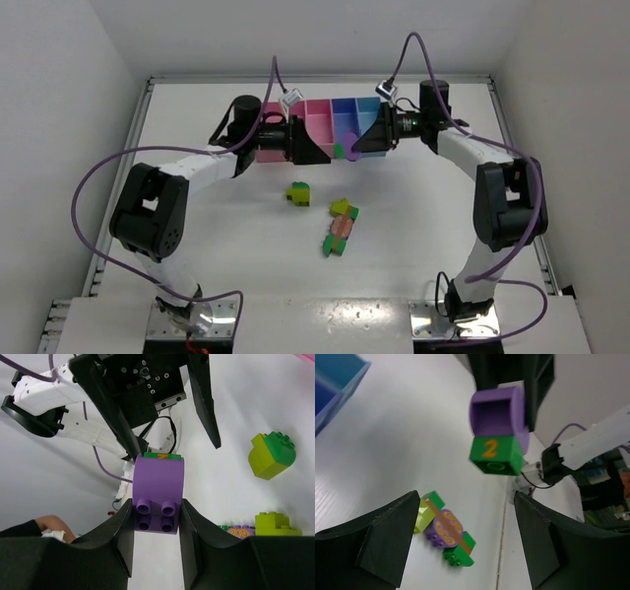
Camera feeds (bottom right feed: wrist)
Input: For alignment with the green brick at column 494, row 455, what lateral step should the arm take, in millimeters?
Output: 21 mm to the right.
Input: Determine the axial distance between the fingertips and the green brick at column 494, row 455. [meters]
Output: 0.010 m.
